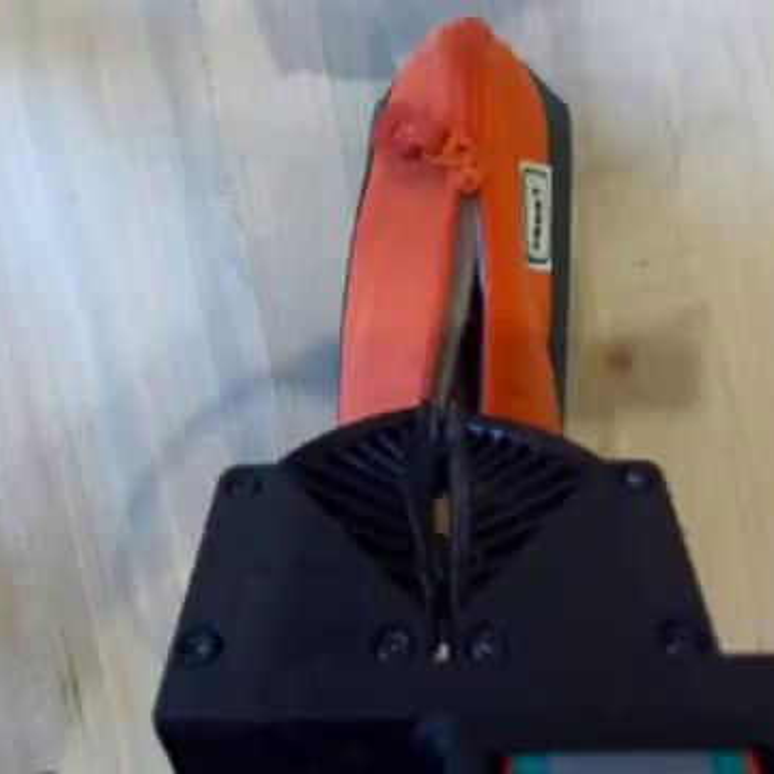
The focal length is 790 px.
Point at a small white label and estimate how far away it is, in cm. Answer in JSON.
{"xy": [534, 170], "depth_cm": 27.8}
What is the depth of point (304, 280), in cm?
32.5
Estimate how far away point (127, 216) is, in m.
0.322
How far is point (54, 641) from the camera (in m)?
0.333
